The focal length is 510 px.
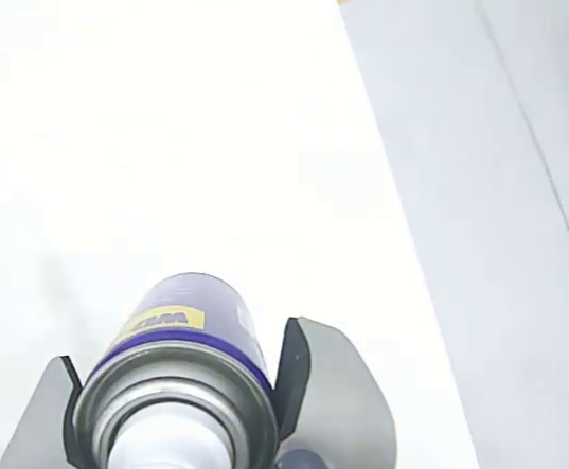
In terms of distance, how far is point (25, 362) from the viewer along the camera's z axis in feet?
0.851

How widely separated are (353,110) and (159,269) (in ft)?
0.455

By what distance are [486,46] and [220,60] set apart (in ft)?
2.695

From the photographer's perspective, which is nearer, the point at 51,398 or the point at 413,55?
the point at 51,398

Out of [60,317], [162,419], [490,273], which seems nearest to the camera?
[162,419]

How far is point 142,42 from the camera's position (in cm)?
29.8

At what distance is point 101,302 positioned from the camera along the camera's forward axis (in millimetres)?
270

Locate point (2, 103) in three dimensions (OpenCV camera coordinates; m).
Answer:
(-0.157, -0.074, 0.282)

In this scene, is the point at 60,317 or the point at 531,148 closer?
the point at 60,317

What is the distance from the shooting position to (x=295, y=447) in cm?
8.9

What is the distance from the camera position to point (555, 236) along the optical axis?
940 mm

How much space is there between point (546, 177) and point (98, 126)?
34.08 inches

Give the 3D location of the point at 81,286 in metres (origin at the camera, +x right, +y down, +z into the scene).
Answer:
(-0.111, 0.028, 0.270)

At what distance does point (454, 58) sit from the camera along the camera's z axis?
0.983 metres

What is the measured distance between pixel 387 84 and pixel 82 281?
795mm

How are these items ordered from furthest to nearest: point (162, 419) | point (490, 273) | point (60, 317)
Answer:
point (490, 273)
point (60, 317)
point (162, 419)

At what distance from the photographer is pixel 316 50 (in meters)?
0.309

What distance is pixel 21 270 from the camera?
10.54 inches

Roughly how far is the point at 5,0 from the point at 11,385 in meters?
0.220

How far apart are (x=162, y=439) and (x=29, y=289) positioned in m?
0.218

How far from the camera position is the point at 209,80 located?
0.299 m

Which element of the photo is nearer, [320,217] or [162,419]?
[162,419]

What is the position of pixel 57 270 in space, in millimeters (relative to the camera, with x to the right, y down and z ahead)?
(-124, 20, 270)
